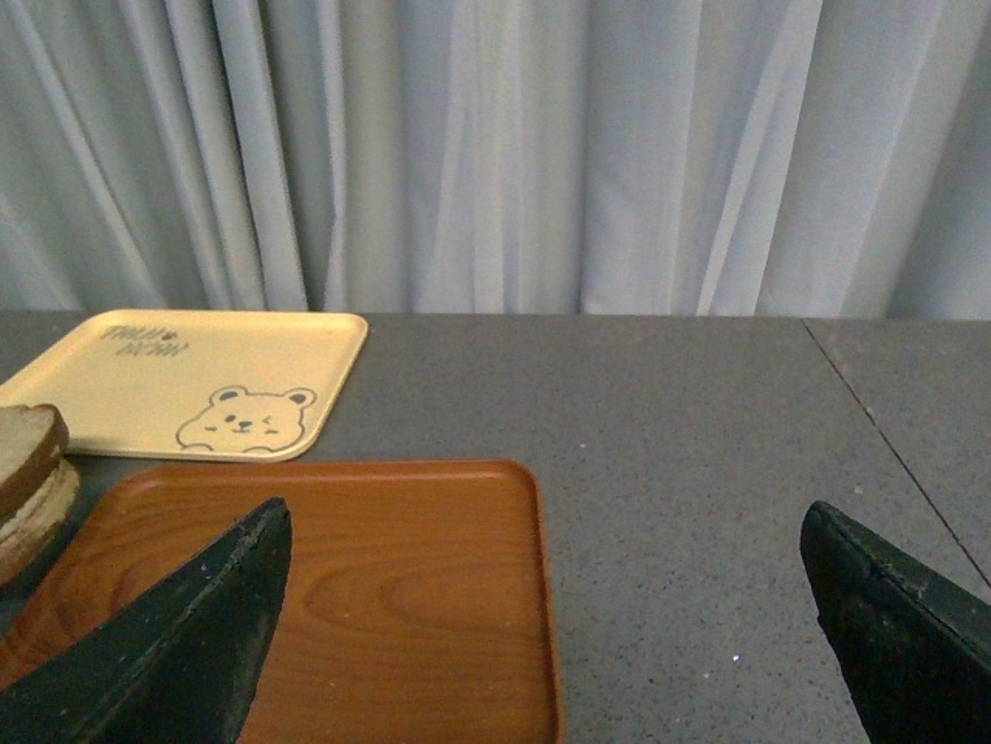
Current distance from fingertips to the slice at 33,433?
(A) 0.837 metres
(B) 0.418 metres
B
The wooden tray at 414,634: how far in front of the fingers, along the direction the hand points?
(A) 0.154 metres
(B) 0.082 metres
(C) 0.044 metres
A
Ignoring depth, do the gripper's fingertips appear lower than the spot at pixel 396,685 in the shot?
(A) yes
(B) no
B
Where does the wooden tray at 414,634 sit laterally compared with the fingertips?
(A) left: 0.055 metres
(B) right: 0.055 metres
A
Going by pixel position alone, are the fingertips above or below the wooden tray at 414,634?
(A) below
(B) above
B
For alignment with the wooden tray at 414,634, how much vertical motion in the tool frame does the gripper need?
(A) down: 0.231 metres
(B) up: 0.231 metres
A
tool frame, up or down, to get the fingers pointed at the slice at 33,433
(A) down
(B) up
A
